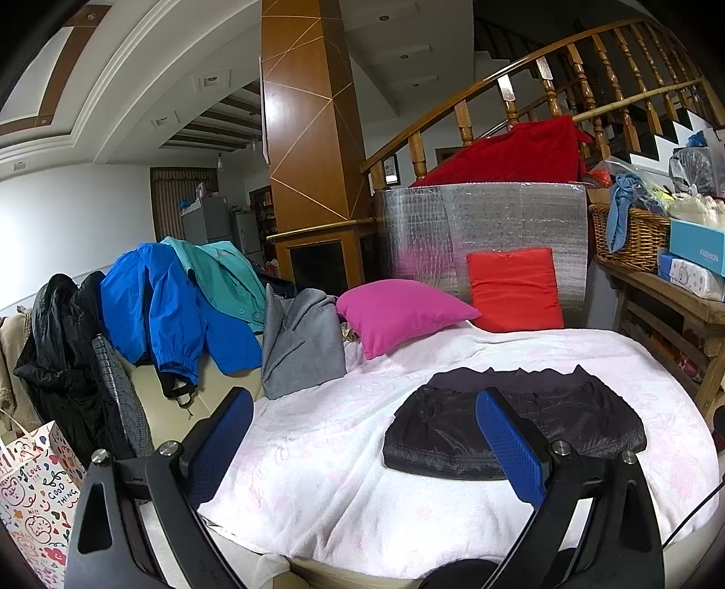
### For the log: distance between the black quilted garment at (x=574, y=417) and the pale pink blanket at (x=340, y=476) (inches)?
~18.5 in

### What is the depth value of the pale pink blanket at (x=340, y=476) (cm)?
I'd say 47.2 cm.

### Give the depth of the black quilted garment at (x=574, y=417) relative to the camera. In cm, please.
38.3 cm from the camera.

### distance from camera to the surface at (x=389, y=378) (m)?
It's 0.808 m away.

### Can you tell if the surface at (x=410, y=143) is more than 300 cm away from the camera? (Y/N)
N.

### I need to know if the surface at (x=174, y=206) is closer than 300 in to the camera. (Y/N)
Y.

